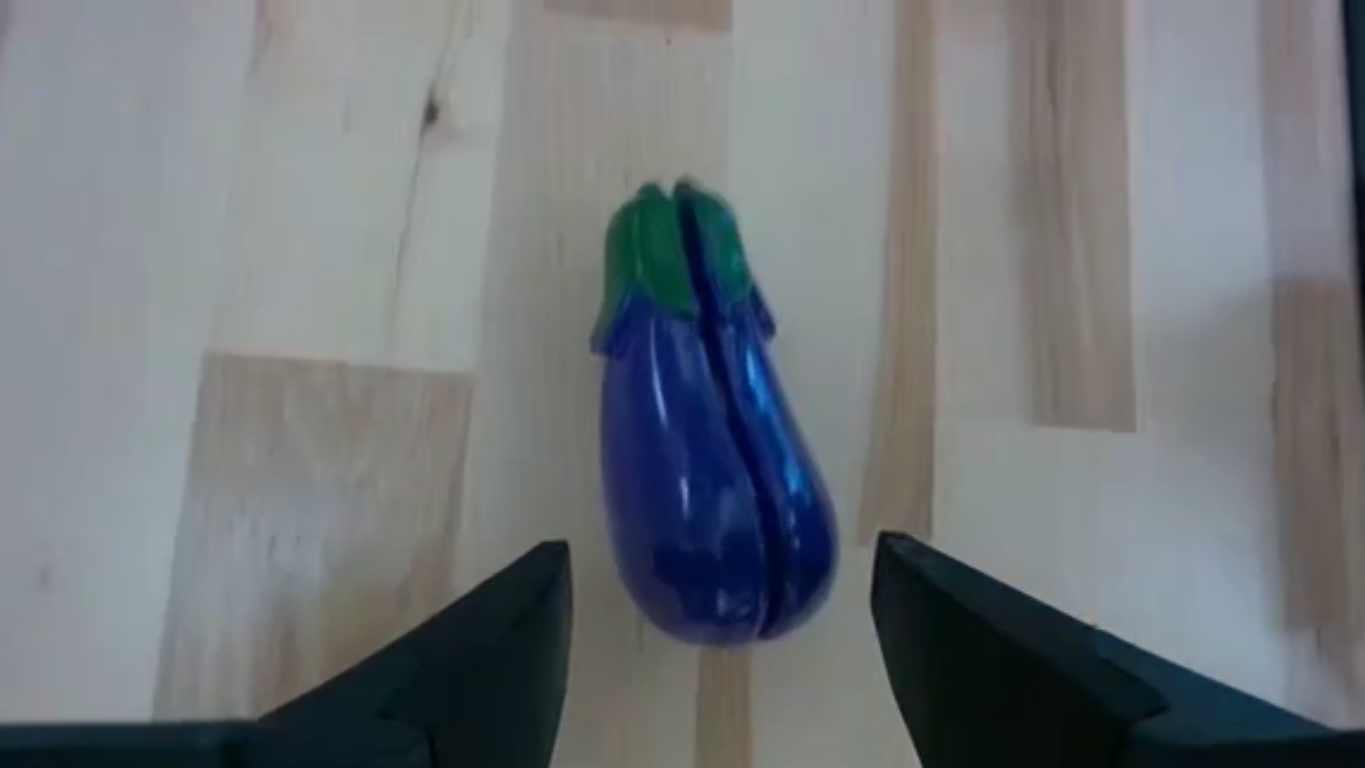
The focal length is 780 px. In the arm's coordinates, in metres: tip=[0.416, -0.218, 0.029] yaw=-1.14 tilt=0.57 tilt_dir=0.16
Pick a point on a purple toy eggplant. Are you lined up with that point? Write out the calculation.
Purple toy eggplant: at (721, 516)
Spot straight below the gripper: (718, 571)
Error right in the picture ≈ -0.001 m
Error up in the picture ≈ 0.007 m
Picture right, in the arm's axes = (cos(yaw), sin(yaw)) = (cos(-1.14), sin(-1.14)) = (0.418, -0.909)
Picture up, in the arm's axes = (-sin(yaw), cos(yaw)) = (0.909, 0.418)
Move = error right × picture right + error up × picture up = -0.001 × (0.418, -0.909) + 0.007 × (0.909, 0.418) = (0.006, 0.004) m
Goal = tip + move = (0.416, -0.218) + (0.006, 0.004) = (0.422, -0.214) m
Length of the move = √(0.006² + 0.004²) = 0.007 m
Lined up (within 0.02 m)? 0.007 < 0.02, so yes
